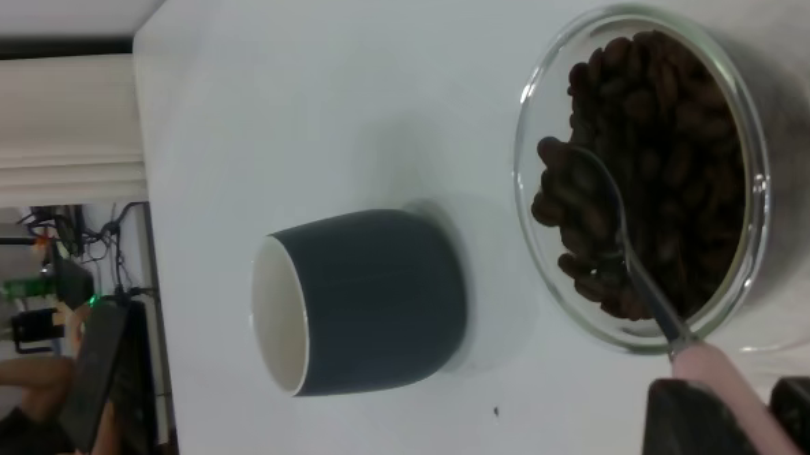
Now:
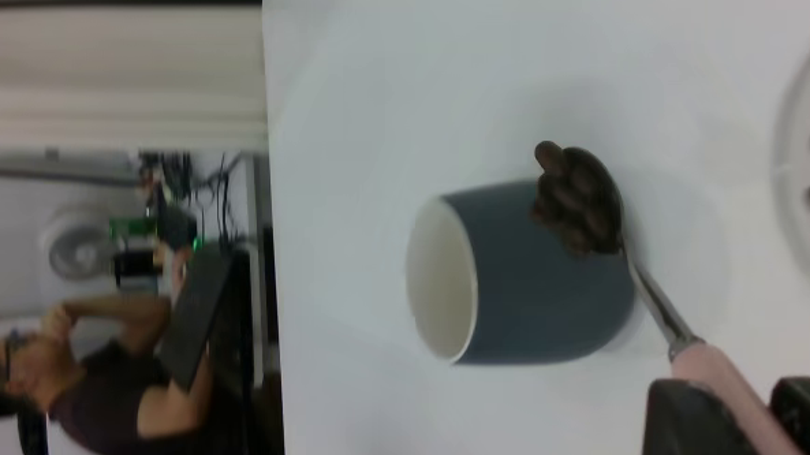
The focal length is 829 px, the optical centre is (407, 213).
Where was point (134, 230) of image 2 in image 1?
[31, 290]
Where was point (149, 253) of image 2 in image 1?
[48, 314]
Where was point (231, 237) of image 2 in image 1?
[126, 289]
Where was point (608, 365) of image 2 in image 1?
[453, 384]
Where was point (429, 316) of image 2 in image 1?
[275, 352]
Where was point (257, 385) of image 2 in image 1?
[163, 443]
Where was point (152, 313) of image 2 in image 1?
[54, 377]
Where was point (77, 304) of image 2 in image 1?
out of view
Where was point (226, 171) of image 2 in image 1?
[117, 222]
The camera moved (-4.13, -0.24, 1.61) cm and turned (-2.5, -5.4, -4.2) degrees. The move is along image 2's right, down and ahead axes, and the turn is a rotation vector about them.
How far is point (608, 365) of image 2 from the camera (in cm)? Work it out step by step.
In image 1: (453, 384)
Lens distortion: small
Corrected for the turn = (453, 384) rotated by (2.5, 5.4, 4.2) degrees = (520, 354)
Parallax in x = 520 - 608 = -88 px
Pixels from centre = 520 - 407 = 113 px
Depth = (focal length * move right - pixels from centre * move ahead) / parallax = (829 * (-4.13) - 113 * 1.61) / (-88) = (-3423.77 - 181.93) / (-88) = -3605.7 / (-88) = 41.0 cm
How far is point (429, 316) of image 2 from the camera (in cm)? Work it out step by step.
In image 1: (275, 352)
Lens distortion: small
Corrected for the turn = (275, 352) rotated by (2.5, 5.4, 4.2) degrees = (346, 307)
Parallax in x = 346 - 429 = -83 px
Pixels from centre = 346 - 407 = -61 px
Depth = (focal length * move right - pixels from centre * move ahead) / parallax = (829 * (-4.13) - (-61) * 1.61) / (-83) = (-3423.77 - (-98.21)) / (-83) = -3325.56 / (-83) = 40.1 cm
